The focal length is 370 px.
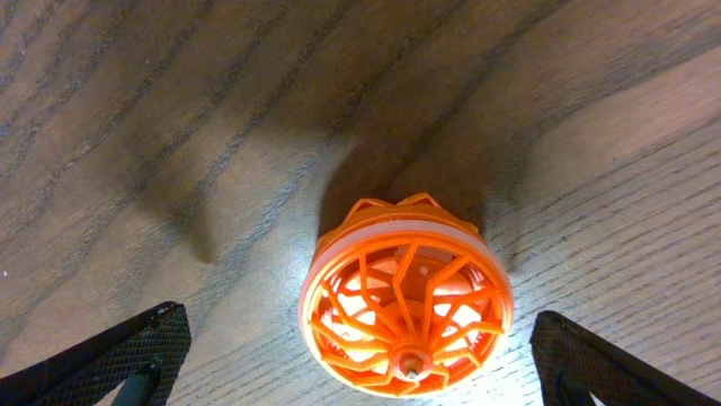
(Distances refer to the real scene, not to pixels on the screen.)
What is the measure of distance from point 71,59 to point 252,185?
0.054 metres

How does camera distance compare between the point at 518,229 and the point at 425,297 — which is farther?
the point at 518,229

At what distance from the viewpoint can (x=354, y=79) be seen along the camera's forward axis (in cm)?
8.9

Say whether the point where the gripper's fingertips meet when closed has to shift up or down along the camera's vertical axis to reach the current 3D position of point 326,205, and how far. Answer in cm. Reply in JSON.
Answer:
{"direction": "up", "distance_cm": 3.4}

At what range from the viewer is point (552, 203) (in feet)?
0.324

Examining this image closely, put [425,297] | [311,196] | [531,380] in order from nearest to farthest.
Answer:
[425,297]
[311,196]
[531,380]

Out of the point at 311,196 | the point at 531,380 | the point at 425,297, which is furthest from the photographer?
the point at 531,380

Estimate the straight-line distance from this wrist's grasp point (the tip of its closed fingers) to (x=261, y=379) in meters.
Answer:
0.054

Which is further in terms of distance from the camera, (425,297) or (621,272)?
(621,272)

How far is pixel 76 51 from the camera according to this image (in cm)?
8.9

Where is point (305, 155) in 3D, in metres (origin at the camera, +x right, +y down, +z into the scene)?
(-0.014, -0.012, 0.097)

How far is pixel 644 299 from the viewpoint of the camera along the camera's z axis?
0.109 meters

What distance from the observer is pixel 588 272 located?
10.6 centimetres

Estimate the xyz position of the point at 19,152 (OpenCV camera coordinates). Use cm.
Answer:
(-9.3, -1.3, 10.0)

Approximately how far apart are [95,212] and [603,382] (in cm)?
13.3

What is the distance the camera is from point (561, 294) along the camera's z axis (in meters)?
0.109

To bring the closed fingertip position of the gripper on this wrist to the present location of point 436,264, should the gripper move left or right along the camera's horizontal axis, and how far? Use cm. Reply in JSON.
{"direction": "right", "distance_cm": 1.8}

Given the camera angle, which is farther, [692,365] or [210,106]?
[692,365]

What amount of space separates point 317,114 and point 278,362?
0.085 meters

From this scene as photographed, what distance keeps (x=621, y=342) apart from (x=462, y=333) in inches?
2.78

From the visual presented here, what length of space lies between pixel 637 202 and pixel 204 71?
11.8 cm

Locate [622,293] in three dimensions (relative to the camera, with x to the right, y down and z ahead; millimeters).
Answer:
(79, 28, 108)

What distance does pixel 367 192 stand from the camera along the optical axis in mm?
100

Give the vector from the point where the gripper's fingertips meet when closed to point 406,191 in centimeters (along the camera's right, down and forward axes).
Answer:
(1.3, -3.8, 0.5)

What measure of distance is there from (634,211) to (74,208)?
0.518 ft

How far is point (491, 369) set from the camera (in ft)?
0.397

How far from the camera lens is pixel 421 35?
8.5 cm
